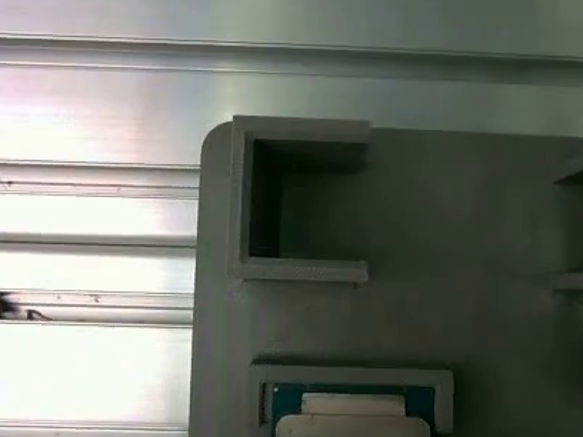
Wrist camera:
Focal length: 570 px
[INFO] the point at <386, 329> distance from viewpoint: 6.5 in
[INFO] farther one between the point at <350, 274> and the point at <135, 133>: The point at <135, 133>
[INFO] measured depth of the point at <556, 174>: 6.6 in
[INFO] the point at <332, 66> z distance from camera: 7.2 in
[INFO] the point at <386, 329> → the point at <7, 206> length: 4.8 in
